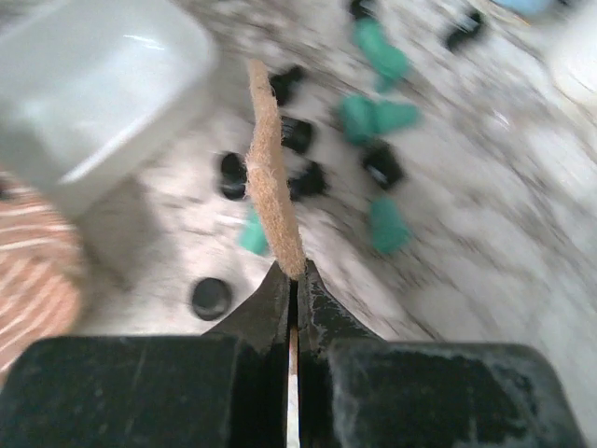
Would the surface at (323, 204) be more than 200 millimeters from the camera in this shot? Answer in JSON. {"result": true}
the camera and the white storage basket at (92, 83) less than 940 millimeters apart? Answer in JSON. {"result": true}
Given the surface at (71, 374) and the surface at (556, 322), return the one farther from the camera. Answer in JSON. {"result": "surface at (556, 322)"}
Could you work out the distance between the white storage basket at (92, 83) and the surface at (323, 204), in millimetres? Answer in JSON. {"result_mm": 279}
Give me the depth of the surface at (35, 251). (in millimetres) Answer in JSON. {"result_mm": 244}
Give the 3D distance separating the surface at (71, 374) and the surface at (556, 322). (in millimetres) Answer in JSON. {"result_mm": 399}
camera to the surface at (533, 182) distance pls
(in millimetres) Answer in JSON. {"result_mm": 376}
